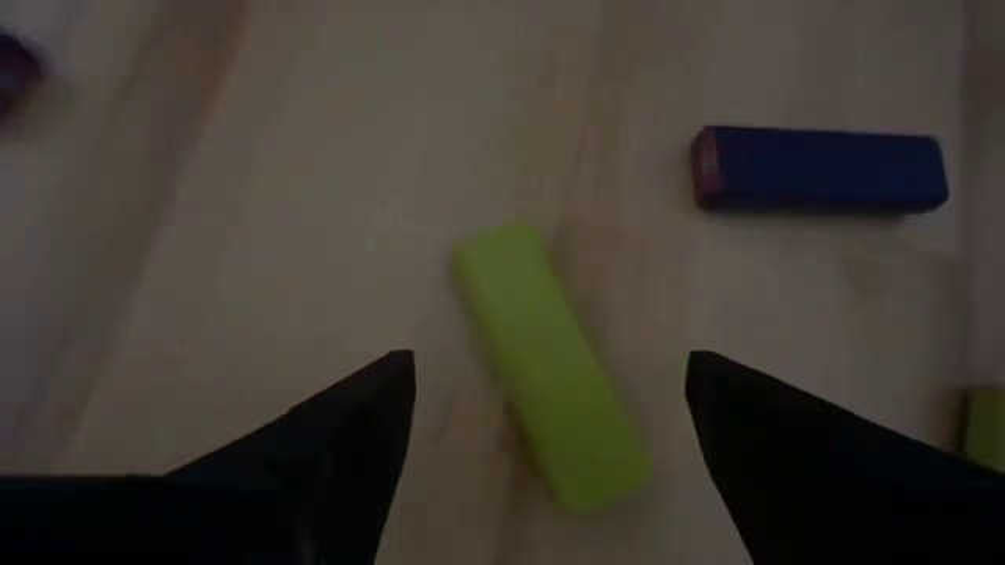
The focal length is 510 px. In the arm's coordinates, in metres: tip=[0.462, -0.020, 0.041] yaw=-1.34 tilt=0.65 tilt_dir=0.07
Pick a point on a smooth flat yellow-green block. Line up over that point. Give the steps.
Smooth flat yellow-green block: pixel (551, 364)
Going straight down, the gripper lands at: (535, 385)
Offset right in the picture: about 0.004 m
Offset up in the picture: about 0.005 m
Picture right, in the arm's axes = (cos(yaw), sin(yaw)) = (cos(-1.34), sin(-1.34)) = (0.229, -0.973)
Picture up, in the arm's axes = (-sin(yaw), cos(yaw)) = (0.973, 0.229)
Move = offset right * picture right + offset up * picture up = 0.004 * (0.229, -0.973) + 0.005 * (0.973, 0.229) = (0.006, -0.003) m
Target = tip + move = (0.462, -0.020) + (0.006, -0.003) = (0.468, -0.023) m
Distance to move = sqrt(0.006^2 + (-0.003)^2) = 0.007 m
Lined up before the move (within 0.02 m)? 0.007 < 0.02, so yes
